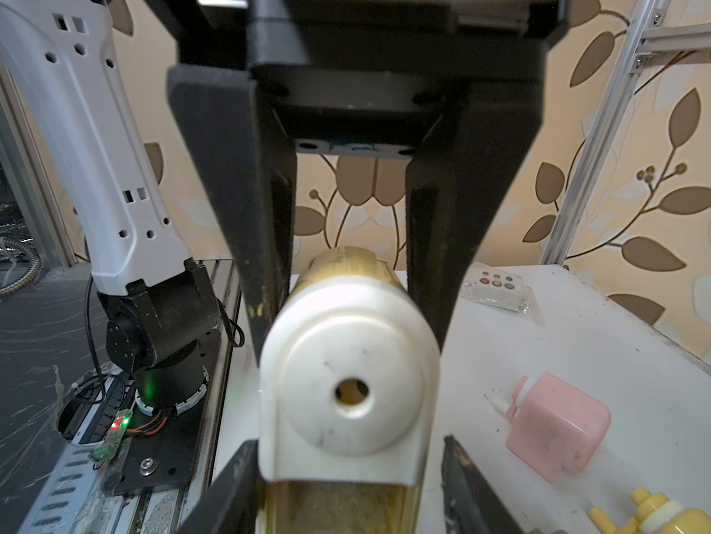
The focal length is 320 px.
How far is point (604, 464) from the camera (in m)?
0.336
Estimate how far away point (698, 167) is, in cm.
51.5
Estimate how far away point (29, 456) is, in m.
0.297
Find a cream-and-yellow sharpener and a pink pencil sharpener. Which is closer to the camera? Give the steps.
Cream-and-yellow sharpener: at (350, 360), depth ≈ 7.3 cm
Pink pencil sharpener: at (559, 421), depth ≈ 29.4 cm
Compare the depths: 7.3 < 29.4
Closer to the camera: cream-and-yellow sharpener
